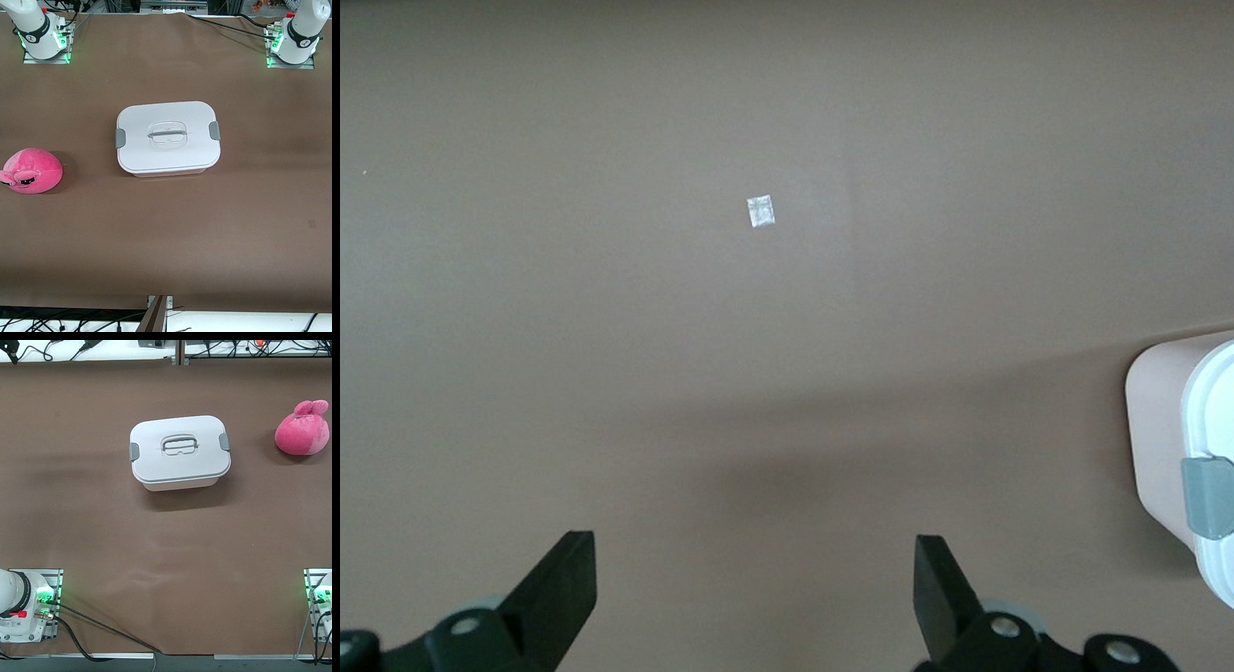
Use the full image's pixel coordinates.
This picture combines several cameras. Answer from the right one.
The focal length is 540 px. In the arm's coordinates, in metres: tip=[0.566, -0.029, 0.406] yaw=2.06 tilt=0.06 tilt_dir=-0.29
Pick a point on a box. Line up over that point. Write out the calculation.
Box: at (1187, 448)
Where the gripper would land: (797, 352)
Gap right in the picture ~ 0.313 m
Gap up in the picture ~ -0.063 m
Picture right, in the arm's axes = (cos(yaw), sin(yaw)) = (cos(2.06), sin(2.06)) = (-0.470, 0.883)
Picture up, in the arm's axes = (-sin(yaw), cos(yaw)) = (-0.883, -0.470)
Move = gap right * picture right + gap up * picture up = 0.313 * (-0.470, 0.883) + (-0.063) * (-0.883, -0.470) = (-0.091, 0.306) m
Goal = tip + move = (0.566, -0.029) + (-0.091, 0.306) = (0.475, 0.277) m
Distance to move = sqrt((-0.091)**2 + 0.306**2) = 0.319 m
Lined up before the move (within 0.02 m)? 0.319 >= 0.02, so no
